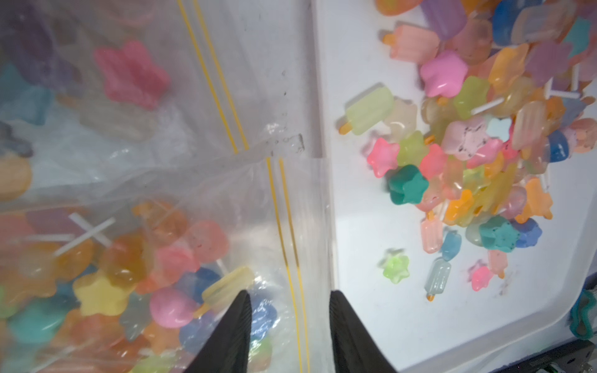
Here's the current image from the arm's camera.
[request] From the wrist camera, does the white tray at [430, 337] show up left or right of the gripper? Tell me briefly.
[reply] Hmm, right.
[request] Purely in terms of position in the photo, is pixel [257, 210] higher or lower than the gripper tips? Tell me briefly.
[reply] In the photo, pixel [257, 210] appears higher than the gripper tips.
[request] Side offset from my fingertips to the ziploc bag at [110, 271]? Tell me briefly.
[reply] 8.5 cm to the left or so.
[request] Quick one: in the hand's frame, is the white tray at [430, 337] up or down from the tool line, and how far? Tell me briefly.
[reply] It's 11.7 cm down.
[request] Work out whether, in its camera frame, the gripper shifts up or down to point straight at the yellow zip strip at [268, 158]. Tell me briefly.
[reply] Up in the wrist-cam view.
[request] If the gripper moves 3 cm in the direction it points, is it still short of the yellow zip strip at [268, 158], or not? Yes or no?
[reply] yes
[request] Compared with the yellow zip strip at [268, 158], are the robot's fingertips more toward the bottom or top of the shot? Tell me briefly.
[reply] The robot's fingertips are nearer the bottom of the shot than the yellow zip strip at [268, 158].
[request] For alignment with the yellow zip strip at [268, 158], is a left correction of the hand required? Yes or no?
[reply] yes
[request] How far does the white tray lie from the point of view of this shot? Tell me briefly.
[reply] Looks like 19.2 cm.
